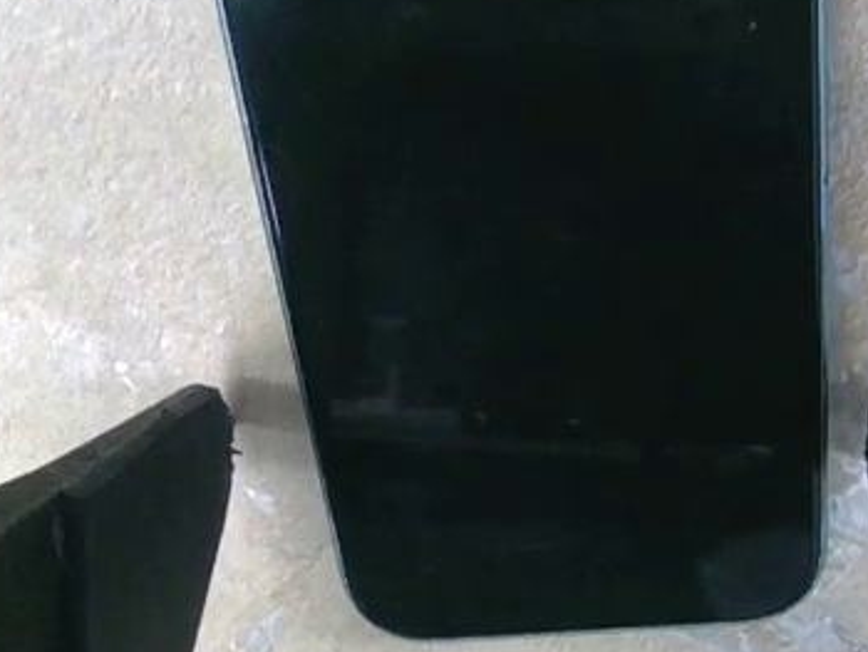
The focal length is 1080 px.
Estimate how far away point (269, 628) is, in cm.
17.1
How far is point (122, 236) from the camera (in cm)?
14.6
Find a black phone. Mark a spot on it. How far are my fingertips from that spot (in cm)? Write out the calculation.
Where the fingertips would meet: at (549, 408), depth ≈ 15.0 cm
Black phone: at (544, 130), depth ≈ 13.8 cm
Ahead = object depth − fingertip depth = 13.8 − 15.0 = -1.2 cm
Right of the fingertips ≈ -0.1 cm
Down from the fingertips ≈ -3.7 cm
Total distance = √(ahead² + right² + down²) = √((-1.2)² + (-0.1)² + (-3.7)²) = 3.9 cm
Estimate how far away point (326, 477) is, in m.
0.158
